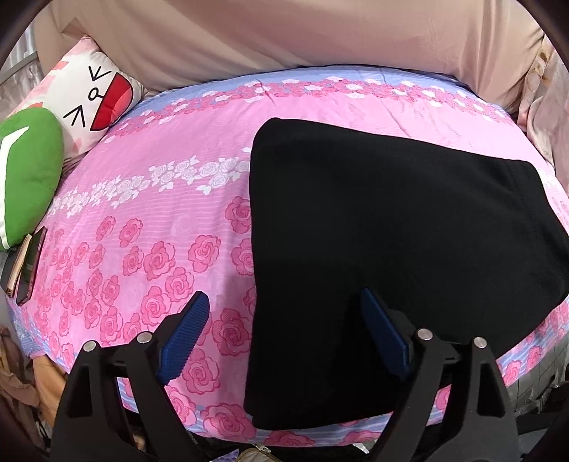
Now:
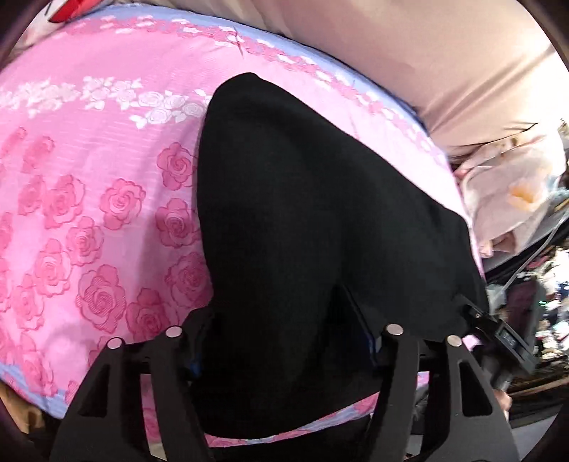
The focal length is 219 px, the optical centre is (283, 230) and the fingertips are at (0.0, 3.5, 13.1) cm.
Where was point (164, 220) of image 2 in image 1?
[238, 257]
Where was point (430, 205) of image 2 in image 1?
[491, 167]
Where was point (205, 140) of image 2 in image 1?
[251, 189]
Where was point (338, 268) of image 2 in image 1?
[376, 268]
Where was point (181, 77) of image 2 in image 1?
[228, 143]
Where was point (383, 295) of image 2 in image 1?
[436, 284]
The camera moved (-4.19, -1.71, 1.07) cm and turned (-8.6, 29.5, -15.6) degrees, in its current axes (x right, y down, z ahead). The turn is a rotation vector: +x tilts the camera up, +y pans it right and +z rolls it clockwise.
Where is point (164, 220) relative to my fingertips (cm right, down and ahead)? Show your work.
In image 1: (238, 257)
Lens distortion: too large to triangulate
Estimated depth ~ 11.9 cm
Right of the camera ~ -7.2 cm
Down from the camera ~ -0.6 cm
Offset = (right, down, depth) - fingertips = (-7.2, -0.6, 11.9) - (0.0, 3.5, 13.1) = (-7.2, -4.1, -1.2) cm
Between the fingers? no
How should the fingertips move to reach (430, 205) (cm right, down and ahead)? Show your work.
In image 1: (491, 167)
Lens distortion: too large to triangulate
Estimated depth ~ 22.6 cm
Right of the camera ~ 18.2 cm
Down from the camera ~ -3.1 cm
Offset = (right, down, depth) - fingertips = (18.2, -3.1, 22.6) - (0.0, 3.5, 13.1) = (18.2, -6.6, 9.5) cm
Between the fingers? no
